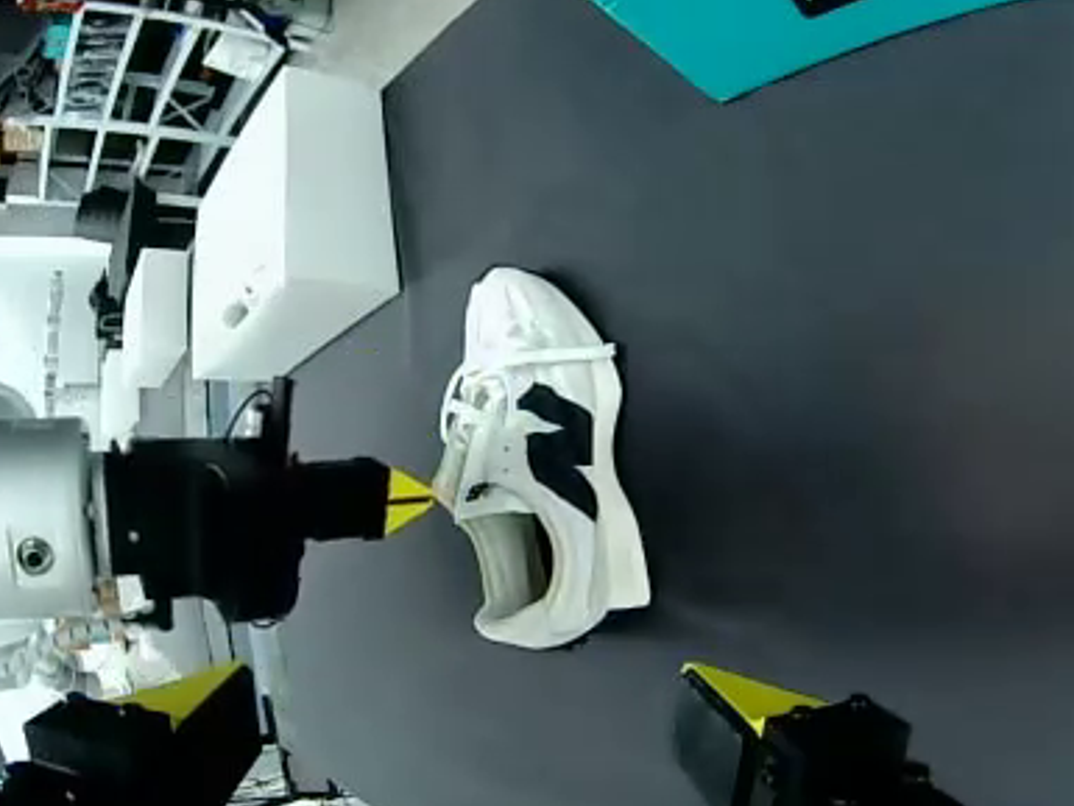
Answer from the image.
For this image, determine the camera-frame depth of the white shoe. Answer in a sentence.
Relative to the camera, the white shoe sits at a depth of 39cm.
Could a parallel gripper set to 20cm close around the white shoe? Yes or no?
yes
